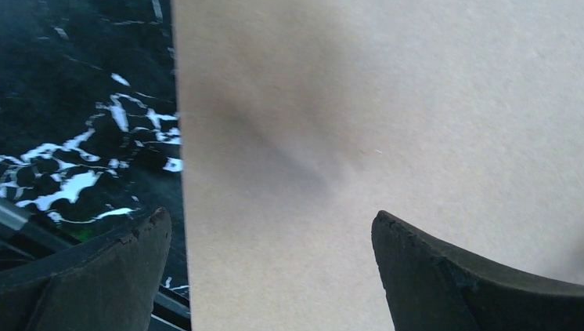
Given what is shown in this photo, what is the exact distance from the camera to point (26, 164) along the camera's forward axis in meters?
0.15

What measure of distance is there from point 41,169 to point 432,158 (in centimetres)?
19.0

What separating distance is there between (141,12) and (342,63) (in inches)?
3.17

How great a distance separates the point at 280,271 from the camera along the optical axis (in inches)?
8.16

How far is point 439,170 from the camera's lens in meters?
0.18

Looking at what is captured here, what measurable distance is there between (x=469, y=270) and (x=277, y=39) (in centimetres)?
10.4

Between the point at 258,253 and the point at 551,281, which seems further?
the point at 258,253

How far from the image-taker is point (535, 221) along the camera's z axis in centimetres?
20.6

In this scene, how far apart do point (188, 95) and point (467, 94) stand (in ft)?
0.41

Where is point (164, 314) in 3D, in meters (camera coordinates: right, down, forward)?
(-0.086, 0.100, 0.221)

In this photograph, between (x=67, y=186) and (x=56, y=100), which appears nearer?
(x=56, y=100)

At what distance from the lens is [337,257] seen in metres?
0.20

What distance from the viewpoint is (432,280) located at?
0.310 feet

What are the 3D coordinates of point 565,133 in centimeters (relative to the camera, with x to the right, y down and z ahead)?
(13.6, -1.6, 17.4)

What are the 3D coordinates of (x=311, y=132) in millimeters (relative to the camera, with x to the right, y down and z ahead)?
(9, -15, 159)

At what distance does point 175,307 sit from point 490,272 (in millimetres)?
201

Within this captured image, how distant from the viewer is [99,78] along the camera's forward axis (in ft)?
0.44

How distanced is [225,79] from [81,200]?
0.10 meters

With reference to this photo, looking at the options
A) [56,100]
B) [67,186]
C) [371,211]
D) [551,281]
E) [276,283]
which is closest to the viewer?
[551,281]

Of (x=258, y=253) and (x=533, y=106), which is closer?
(x=533, y=106)

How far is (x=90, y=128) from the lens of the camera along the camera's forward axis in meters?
0.15

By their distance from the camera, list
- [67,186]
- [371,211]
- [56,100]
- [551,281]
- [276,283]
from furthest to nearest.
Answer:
[276,283], [371,211], [67,186], [56,100], [551,281]

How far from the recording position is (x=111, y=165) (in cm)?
15.6
